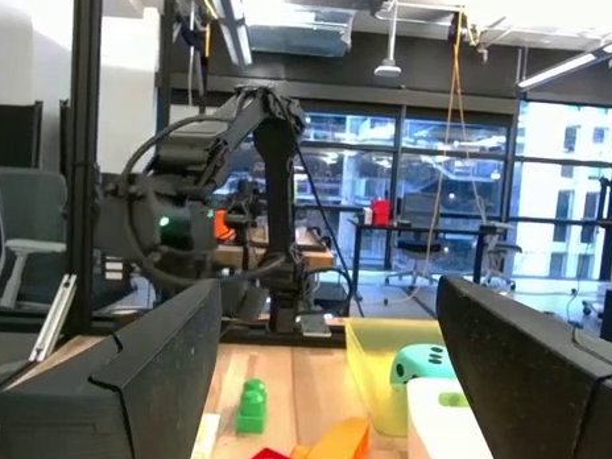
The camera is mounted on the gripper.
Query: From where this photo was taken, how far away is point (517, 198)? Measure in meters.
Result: 4.446
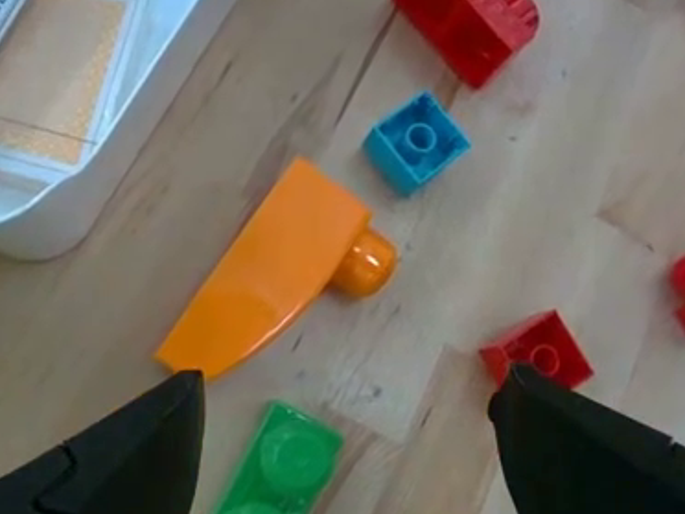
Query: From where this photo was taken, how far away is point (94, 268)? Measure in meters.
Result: 0.237
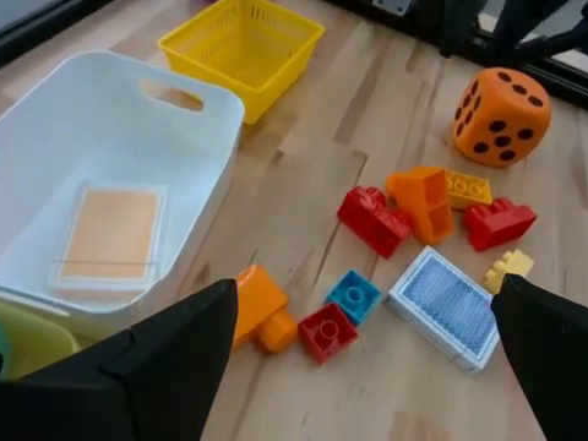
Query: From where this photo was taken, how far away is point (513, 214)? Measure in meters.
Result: 0.366
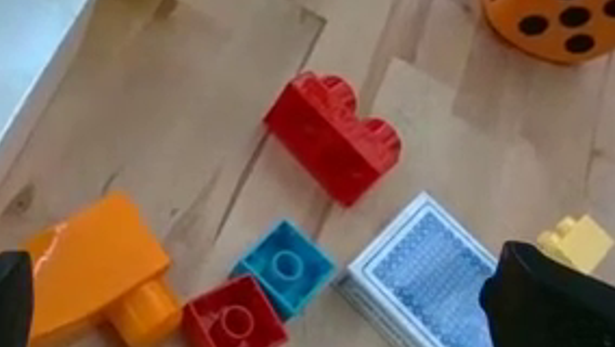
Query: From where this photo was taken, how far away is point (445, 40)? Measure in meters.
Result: 0.453
